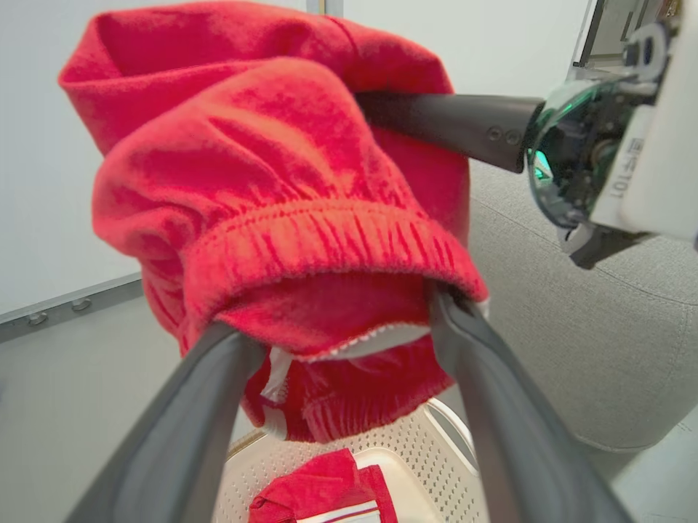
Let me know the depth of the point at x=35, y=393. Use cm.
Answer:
About 61.9 cm
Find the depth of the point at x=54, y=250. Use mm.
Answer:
About 657 mm
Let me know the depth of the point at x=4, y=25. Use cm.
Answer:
About 46.5 cm
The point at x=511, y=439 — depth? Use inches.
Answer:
About 2.4 in
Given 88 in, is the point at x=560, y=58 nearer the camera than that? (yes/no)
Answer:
Yes
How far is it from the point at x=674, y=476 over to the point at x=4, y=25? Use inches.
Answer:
About 47.3 in
